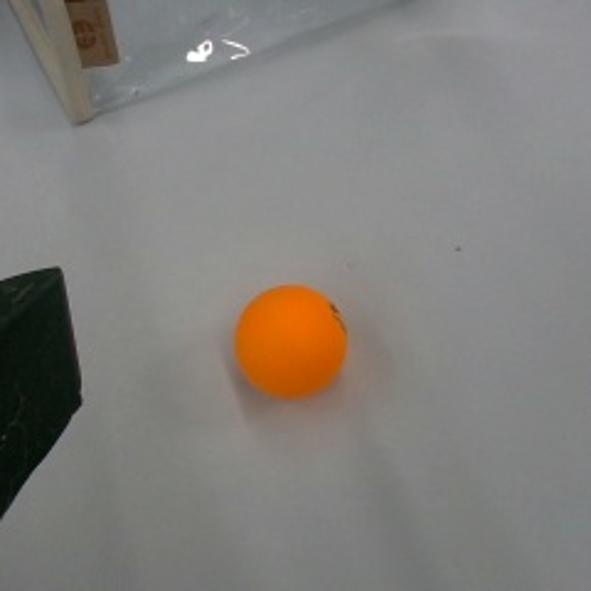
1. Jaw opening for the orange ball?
About 0.039 m
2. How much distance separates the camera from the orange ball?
About 0.178 m
